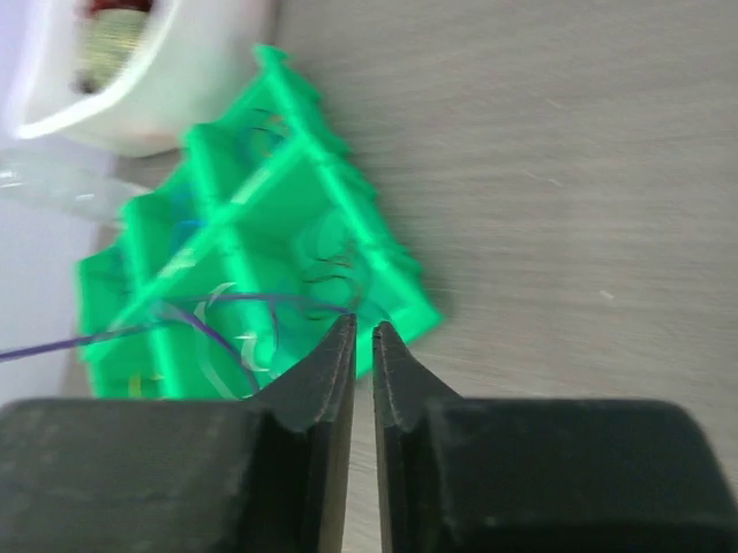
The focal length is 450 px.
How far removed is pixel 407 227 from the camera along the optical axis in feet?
1.29

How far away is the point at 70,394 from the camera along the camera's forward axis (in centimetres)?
66.0

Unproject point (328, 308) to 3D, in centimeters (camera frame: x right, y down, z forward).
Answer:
(-3.9, 2.9, 41.4)

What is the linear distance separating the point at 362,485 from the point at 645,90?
0.36 metres

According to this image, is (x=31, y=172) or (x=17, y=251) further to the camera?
(x=17, y=251)

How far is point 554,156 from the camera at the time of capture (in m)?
0.34

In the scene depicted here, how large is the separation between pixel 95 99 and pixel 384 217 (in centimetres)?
31.2

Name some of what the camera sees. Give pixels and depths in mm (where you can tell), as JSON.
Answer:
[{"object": "green tray", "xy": [347, 207], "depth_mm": 331}, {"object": "cable", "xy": [256, 296]}]

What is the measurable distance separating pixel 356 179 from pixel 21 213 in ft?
1.98

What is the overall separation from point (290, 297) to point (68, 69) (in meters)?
0.53

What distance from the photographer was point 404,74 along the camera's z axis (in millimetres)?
426

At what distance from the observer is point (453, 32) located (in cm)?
40.4

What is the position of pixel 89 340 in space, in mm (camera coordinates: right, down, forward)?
(-310, 71, 492)

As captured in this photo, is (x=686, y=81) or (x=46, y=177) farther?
(x=46, y=177)

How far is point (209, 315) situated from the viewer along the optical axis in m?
0.47

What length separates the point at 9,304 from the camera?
67.7 centimetres

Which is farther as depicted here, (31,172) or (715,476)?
(31,172)

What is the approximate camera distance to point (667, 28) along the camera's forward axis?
308 mm
